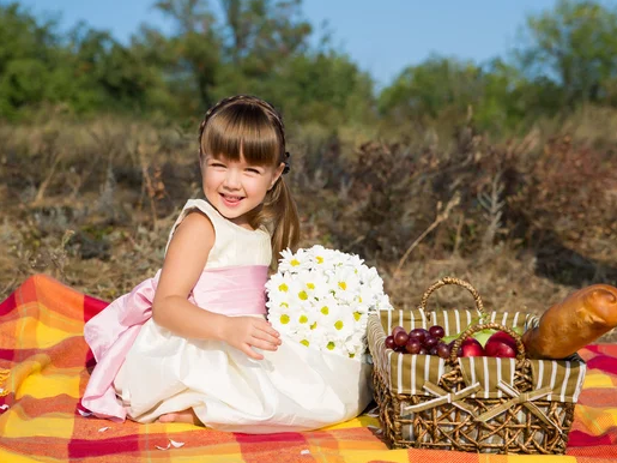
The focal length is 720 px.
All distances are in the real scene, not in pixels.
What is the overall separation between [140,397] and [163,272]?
1.65ft

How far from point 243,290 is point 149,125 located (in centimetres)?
989

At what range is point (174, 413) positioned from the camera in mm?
2935

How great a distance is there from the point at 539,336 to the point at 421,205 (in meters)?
3.73

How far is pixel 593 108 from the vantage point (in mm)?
15939

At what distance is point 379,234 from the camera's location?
597 cm

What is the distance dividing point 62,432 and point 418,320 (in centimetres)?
152

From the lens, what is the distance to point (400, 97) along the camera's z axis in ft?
80.6

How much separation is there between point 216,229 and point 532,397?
1.42 m

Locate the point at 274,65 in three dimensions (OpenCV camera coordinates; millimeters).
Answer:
(-936, -4633, 20179)

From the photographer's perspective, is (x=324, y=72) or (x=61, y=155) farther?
(x=324, y=72)

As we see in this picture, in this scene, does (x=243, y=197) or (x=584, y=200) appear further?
(x=584, y=200)

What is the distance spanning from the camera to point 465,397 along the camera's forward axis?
244cm

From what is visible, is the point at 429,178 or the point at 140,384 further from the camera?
the point at 429,178

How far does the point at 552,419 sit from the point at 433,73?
1029 inches

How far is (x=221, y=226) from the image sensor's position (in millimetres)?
3056

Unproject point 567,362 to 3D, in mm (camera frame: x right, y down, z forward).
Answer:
(857, 434, 2381)

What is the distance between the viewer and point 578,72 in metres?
21.8

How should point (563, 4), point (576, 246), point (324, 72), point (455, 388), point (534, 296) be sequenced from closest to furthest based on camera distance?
point (455, 388) < point (534, 296) < point (576, 246) < point (324, 72) < point (563, 4)

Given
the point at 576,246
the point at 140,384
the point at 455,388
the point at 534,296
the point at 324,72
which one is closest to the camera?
the point at 455,388

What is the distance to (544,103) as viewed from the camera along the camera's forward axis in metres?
21.7

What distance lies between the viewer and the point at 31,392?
314cm

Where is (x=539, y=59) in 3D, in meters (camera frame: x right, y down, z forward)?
(7.59, -5.64, 23.59)
